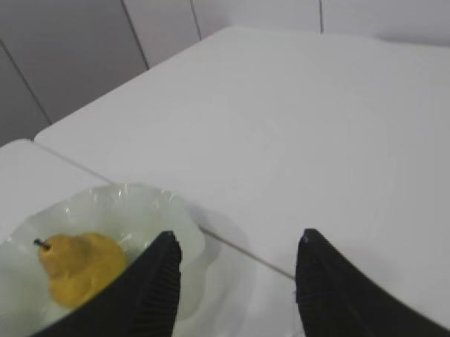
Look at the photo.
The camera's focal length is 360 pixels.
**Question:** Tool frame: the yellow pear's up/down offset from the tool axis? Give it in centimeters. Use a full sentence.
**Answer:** In the end effector frame, the vertical misalignment between the approach axis and the yellow pear is 14.5 cm down.

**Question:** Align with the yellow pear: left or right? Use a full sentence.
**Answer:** Horizontally, the yellow pear is offset from the gripper to the left.

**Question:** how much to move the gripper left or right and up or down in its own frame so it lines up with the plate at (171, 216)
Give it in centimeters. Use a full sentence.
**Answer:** It's 6.4 cm to the left and 13.7 cm down in the gripper's frame.

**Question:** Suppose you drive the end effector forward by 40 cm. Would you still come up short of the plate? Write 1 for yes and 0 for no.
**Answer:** 0

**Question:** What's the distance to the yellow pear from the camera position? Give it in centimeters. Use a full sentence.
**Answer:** The yellow pear lies at roughly 32.7 cm from the camera.

